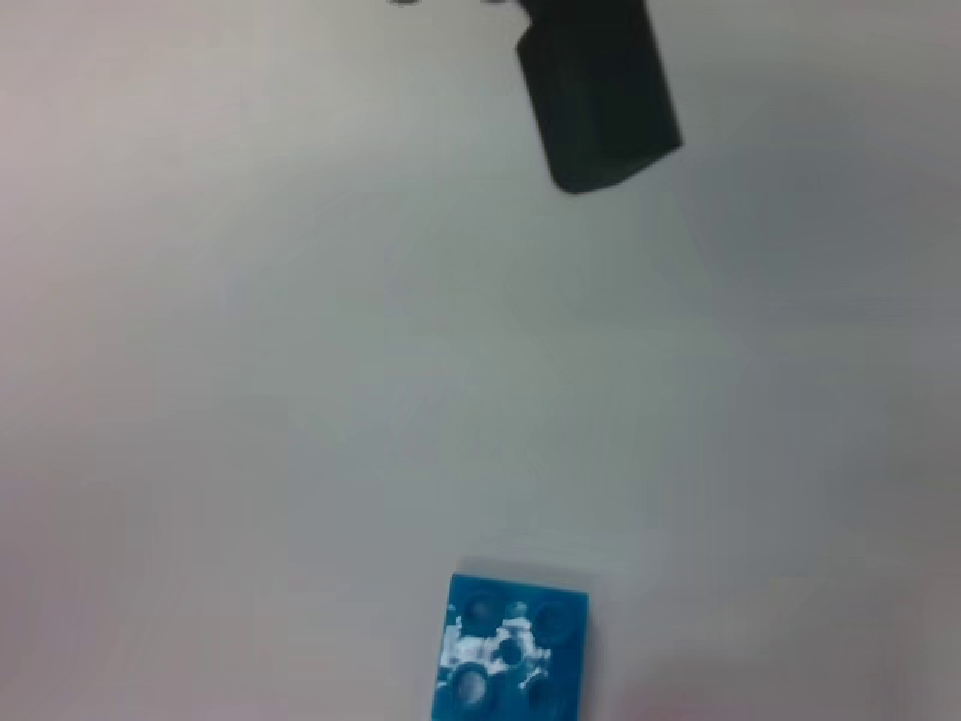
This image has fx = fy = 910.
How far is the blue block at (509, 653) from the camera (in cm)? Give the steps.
Real size ≈ 3.1 cm
Endpoints: (442, 645), (584, 663)
Size in pixels = √((584 − 442)² + (663 − 645)²) = 143 px
Distance = focal length × real size / size in pixels = 910 × 3.1 / 143 = 19.7 cm
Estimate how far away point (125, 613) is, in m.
0.209
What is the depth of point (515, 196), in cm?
24.4
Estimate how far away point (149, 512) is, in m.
0.217
